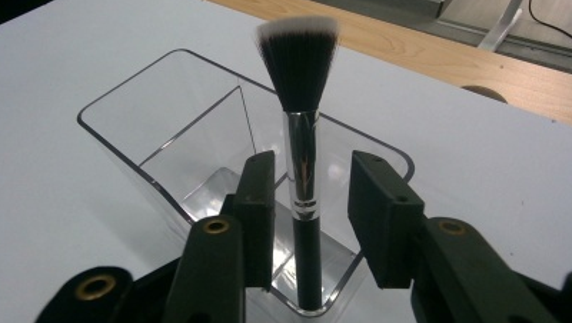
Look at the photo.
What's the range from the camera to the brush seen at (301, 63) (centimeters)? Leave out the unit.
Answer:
8.6
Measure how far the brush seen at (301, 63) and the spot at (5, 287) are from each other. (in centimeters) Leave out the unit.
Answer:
23.6
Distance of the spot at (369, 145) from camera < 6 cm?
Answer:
no
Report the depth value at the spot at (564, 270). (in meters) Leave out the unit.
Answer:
0.174
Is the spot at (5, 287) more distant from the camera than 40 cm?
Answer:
no
